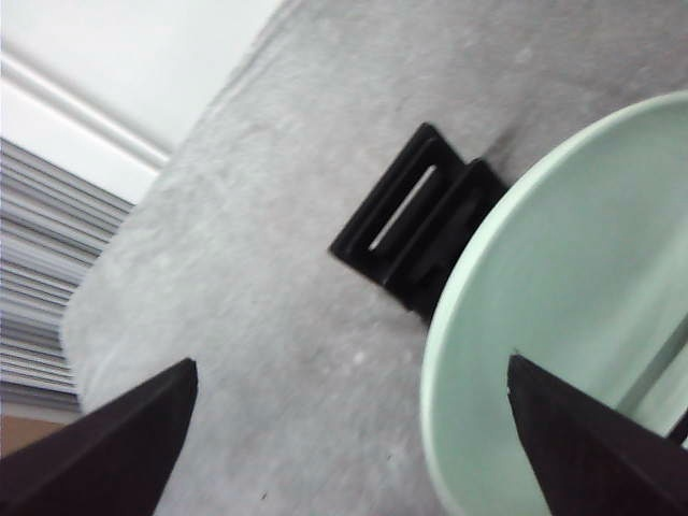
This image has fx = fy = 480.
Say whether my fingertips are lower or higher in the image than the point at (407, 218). Lower
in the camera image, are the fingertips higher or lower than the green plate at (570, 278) Lower
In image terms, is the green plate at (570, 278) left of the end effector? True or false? False
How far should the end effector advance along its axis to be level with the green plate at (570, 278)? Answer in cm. 7.3cm
